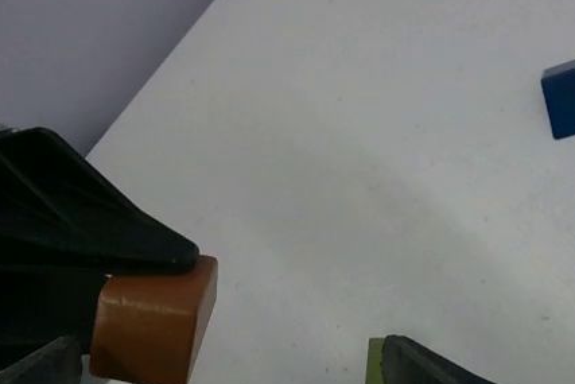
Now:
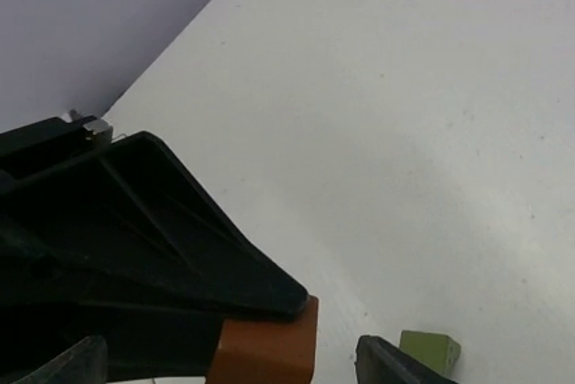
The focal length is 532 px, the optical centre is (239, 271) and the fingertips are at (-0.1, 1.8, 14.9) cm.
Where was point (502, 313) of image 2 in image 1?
[464, 313]
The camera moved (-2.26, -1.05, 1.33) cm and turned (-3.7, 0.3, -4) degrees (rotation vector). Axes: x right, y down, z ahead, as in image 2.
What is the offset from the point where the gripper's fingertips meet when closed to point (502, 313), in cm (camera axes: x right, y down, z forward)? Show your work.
Same point in image 1: (464, 313)
Lens distortion: small
Without the rotation = (464, 313) rotated by (3.7, -0.3, 4) degrees = (458, 294)
Disparity in x = 458 - 502 = -44 px
Pixels from centre = 458 - 239 = 219 px
Depth = (focal length × move right - pixels from centre × move ahead) / disparity = (532 × (-2.26) - 219 × 1.33) / (-44) = (-1202.32 - 291.27) / (-44) = -1493.59 / (-44) = 33.9 cm
Right of the camera = (x - centre x) × depth / focal length = (502 - 239) × 33.9 / 532 = 16.8 cm
Down from the camera = (y - centre y) × depth / focal length = (313 - 271) × 33.9 / 532 = 2.7 cm
From the fingertips = (right, down, depth) - fingertips = (16.8, 2.7, 33.9) - (-0.1, 1.8, 14.9) = (16.9, 0.9, 19.0) cm
If I closed now, would that point be between the fingertips? no
